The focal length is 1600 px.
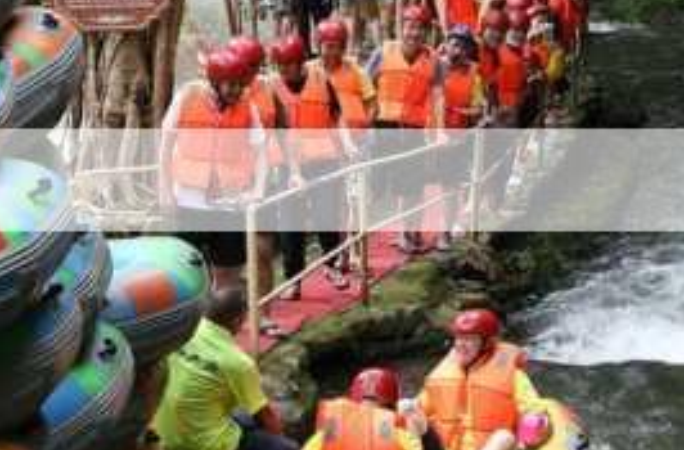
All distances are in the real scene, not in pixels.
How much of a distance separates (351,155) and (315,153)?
0.25 m

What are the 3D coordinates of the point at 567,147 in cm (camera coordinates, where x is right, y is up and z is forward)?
(207, 71, 1478)

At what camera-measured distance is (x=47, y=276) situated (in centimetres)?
492

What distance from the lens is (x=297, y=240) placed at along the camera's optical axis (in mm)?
9804

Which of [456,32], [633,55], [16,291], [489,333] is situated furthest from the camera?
[633,55]

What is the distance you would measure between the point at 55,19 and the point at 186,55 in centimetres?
1620

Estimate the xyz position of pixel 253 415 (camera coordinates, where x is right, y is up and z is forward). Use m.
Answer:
(-0.41, -0.88, 7.43)

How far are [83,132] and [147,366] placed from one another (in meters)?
3.38

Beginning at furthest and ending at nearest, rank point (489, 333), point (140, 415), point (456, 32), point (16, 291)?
point (456, 32) → point (489, 333) → point (140, 415) → point (16, 291)

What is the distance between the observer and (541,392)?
1002cm

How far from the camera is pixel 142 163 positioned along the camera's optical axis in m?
9.74

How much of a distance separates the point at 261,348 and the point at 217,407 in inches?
63.6

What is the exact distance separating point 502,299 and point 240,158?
359cm

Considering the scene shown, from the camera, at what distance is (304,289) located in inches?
395

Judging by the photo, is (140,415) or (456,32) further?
(456,32)

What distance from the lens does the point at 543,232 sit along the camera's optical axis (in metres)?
13.2

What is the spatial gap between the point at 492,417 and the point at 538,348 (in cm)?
310

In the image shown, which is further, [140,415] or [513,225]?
[513,225]

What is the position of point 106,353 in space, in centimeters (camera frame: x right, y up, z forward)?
(-88, -48, 595)

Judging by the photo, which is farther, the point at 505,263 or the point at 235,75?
the point at 505,263

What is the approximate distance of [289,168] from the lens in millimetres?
9146

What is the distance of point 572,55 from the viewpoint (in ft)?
50.7

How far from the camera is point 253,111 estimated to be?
850 centimetres
